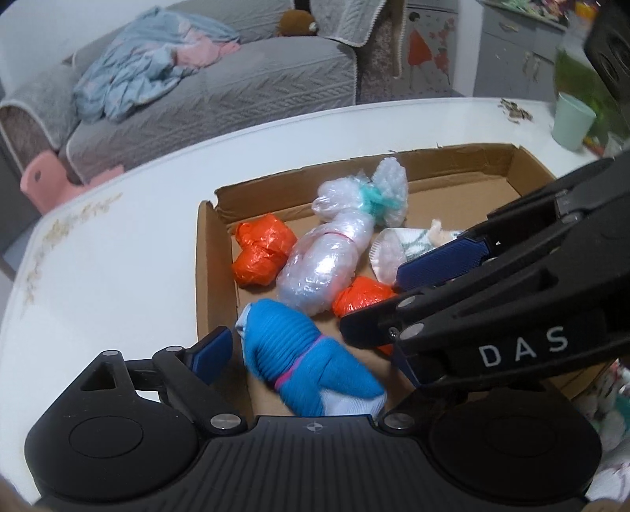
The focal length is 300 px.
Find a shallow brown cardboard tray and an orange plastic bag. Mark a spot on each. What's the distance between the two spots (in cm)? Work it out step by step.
Shallow brown cardboard tray: pixel (458, 184), depth ~ 26.6 cm
Orange plastic bag: pixel (265, 240), depth ~ 20.2 cm
Difference across the image ~ 19.2 cm
Depth difference = 26.6 - 20.2 = 6.4 cm
Distance = sqrt(difference across the image**2 + depth difference**2) = sqrt(19.2**2 + 6.4**2) = 20.2 cm
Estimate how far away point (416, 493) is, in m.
0.037
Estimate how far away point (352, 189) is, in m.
0.213
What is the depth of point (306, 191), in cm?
24.3
